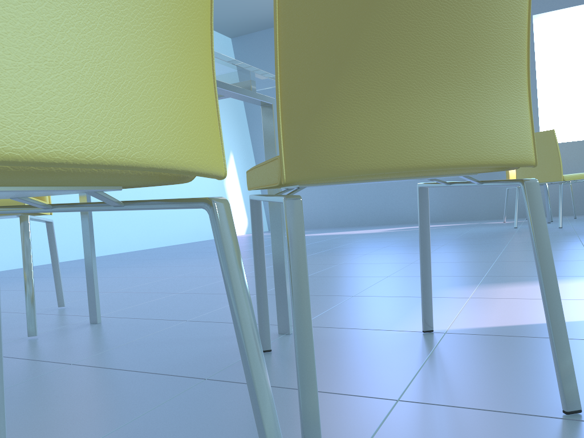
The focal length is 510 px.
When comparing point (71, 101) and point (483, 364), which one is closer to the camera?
point (71, 101)

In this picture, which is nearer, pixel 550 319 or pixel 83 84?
pixel 83 84

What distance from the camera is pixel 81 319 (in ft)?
5.10

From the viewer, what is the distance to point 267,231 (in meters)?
6.37

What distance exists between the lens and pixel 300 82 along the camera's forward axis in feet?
2.11

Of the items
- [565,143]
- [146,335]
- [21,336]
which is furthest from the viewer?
[565,143]

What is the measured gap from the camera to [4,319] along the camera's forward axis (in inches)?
64.9

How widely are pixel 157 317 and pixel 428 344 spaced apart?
827 millimetres

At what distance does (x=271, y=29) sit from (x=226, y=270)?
627cm

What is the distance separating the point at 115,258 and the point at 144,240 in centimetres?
75

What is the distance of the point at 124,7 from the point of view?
337 mm

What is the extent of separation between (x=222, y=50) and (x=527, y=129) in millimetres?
6024

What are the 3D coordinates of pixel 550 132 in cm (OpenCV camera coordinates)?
(182, -62, 358)

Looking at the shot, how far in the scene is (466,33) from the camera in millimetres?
658

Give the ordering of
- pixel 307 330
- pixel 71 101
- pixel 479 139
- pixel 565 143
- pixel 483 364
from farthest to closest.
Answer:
pixel 565 143 > pixel 483 364 > pixel 479 139 > pixel 307 330 > pixel 71 101

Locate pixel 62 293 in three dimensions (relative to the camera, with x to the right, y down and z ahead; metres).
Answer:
(-0.80, 0.26, 1.77)

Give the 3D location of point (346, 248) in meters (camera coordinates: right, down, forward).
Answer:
(0.35, 0.19, 3.21)

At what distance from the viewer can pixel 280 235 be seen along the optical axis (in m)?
1.18

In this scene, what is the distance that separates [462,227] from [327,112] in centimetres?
405

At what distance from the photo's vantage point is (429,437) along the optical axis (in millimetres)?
632

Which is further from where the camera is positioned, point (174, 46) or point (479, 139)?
point (479, 139)

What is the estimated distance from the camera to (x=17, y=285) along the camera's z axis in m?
2.57

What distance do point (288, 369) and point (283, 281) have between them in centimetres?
28
